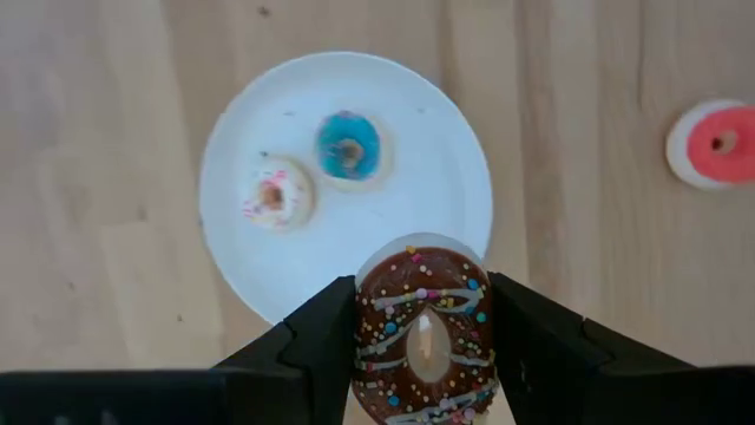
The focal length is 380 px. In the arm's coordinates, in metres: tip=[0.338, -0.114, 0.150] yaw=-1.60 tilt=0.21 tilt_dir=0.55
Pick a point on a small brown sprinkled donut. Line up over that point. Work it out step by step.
Small brown sprinkled donut: pixel (424, 334)
Where the gripper would land: (415, 283)
Error right in the image ≈ 0.002 m
Error up in the image ≈ -0.004 m
Image right, in the arm's axes = (cos(yaw), sin(yaw)) = (cos(-1.60), sin(-1.60)) = (-0.029, -1.000)
Image up, in the arm's axes = (-sin(yaw), cos(yaw)) = (1.000, -0.029)
Move = error right × image right + error up × image up = 0.002 × (-0.029, -1.000) + (-0.004) × (1.000, -0.029) = (-0.004, -0.002) m
New position = tip + move = (0.338, -0.114) + (-0.004, -0.002) = (0.334, -0.116) m
Length of the move = √((-0.004)² + (-0.002)²) = 0.004 m
Lined up before the move (within 0.02 m)? 0.004 < 0.02, so yes
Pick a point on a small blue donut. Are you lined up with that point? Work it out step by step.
Small blue donut: pixel (350, 146)
Where the gripper would land: (415, 283)
Error right in the image ≈ -0.046 m
Error up in the image ≈ 0.040 m
Image right, in the arm's axes = (cos(yaw), sin(yaw)) = (cos(-1.60), sin(-1.60)) = (-0.029, -1.000)
Image up, in the arm's axes = (-sin(yaw), cos(yaw)) = (1.000, -0.029)
Move = error right × image right + error up × image up = -0.046 × (-0.029, -1.000) + 0.040 × (1.000, -0.029) = (0.041, 0.045) m
New position = tip + move = (0.338, -0.114) + (0.041, 0.045) = (0.379, -0.069) m
Length of the move = √(0.041² + 0.045²) = 0.061 m
Lined up (within 0.02 m)? 0.061 ≥ 0.02, so no
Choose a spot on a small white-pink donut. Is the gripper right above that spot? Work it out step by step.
Small white-pink donut: pixel (277, 196)
Where the gripper would land: (415, 283)
Error right in the image ≈ -0.098 m
Error up in the image ≈ 0.007 m
Image right, in the arm's axes = (cos(yaw), sin(yaw)) = (cos(-1.60), sin(-1.60)) = (-0.029, -1.000)
Image up, in the arm's axes = (-sin(yaw), cos(yaw)) = (1.000, -0.029)
Move = error right × image right + error up × image up = -0.098 × (-0.029, -1.000) + 0.007 × (1.000, -0.029) = (0.010, 0.098) m
New position = tip + move = (0.338, -0.114) + (0.010, 0.098) = (0.348, -0.016) m
Length of the move = √(0.010² + 0.098²) = 0.099 m
Lined up (within 0.02 m)? 0.099 ≥ 0.02, so no
